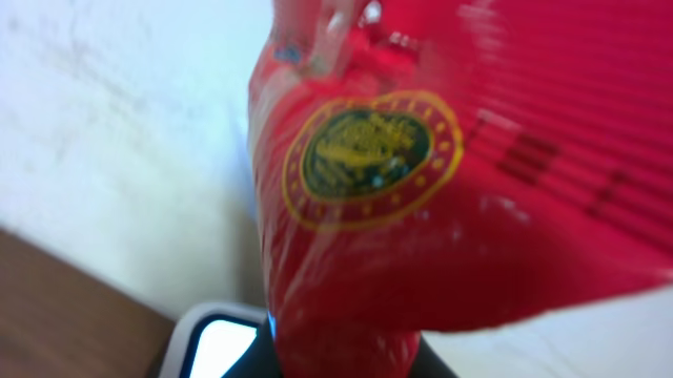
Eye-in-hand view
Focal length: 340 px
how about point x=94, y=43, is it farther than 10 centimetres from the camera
yes
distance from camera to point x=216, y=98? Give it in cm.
20.8 centimetres
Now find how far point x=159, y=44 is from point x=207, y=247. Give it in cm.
13.6 centimetres
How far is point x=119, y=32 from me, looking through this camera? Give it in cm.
19.8 centimetres
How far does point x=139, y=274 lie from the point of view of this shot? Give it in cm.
25.4 centimetres
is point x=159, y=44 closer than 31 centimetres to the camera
yes
